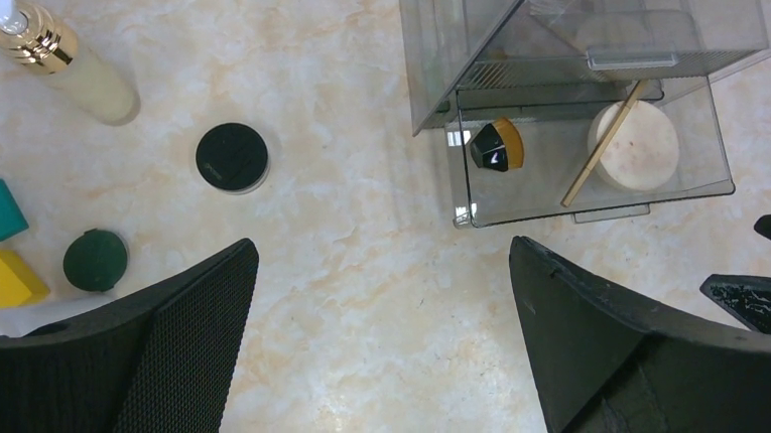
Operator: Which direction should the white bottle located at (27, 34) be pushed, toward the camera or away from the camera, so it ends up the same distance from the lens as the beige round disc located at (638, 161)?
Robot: away from the camera
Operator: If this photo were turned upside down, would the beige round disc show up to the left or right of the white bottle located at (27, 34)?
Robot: left
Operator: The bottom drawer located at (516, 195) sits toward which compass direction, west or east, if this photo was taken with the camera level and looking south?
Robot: west
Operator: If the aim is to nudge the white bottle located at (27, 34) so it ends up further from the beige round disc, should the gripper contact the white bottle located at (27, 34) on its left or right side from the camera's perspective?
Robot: right
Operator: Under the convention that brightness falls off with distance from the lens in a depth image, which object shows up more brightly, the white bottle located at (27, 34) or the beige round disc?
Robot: the white bottle
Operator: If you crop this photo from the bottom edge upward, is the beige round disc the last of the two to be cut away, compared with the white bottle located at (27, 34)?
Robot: no
